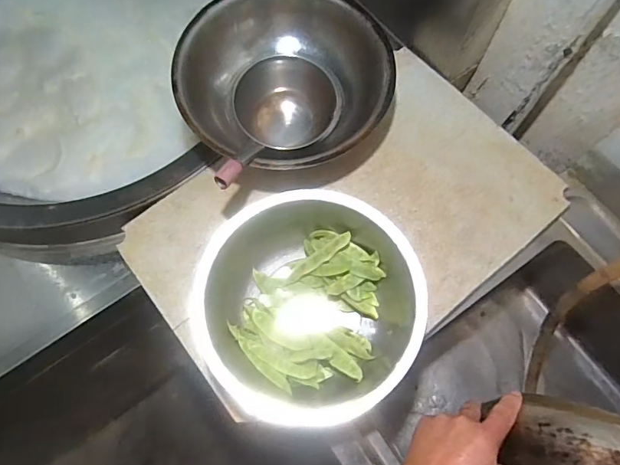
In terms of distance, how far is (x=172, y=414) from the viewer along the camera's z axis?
122.2 cm

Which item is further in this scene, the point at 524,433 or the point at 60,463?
the point at 60,463

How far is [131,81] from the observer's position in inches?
33.77

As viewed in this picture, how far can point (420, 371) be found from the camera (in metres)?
0.795

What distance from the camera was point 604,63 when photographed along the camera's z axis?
0.614m

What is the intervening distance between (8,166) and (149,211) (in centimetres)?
32.3

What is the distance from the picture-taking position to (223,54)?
0.676 m

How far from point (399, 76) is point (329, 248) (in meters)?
0.345

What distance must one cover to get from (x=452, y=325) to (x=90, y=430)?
3.413ft

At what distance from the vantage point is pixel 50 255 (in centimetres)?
70.7

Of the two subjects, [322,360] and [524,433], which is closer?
[524,433]

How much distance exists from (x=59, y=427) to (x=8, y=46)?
100.1 centimetres

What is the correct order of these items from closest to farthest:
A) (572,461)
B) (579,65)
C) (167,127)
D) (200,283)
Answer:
(572,461) < (200,283) < (579,65) < (167,127)

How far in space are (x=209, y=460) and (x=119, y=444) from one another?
0.256 meters

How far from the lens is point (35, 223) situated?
0.652 meters

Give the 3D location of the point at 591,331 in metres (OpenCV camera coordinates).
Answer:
(0.483, 0.170, 0.789)

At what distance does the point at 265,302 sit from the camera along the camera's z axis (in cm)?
63.4

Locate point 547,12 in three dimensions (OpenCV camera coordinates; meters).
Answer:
(0.335, -0.311, 0.636)

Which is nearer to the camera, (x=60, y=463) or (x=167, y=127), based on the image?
(x=167, y=127)

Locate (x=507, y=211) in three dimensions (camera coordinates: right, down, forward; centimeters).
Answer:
(29.9, -3.2, 68.7)

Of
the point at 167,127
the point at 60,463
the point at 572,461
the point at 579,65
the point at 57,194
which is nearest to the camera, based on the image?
the point at 572,461

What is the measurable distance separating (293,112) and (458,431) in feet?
1.642

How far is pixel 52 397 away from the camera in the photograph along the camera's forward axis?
4.083ft
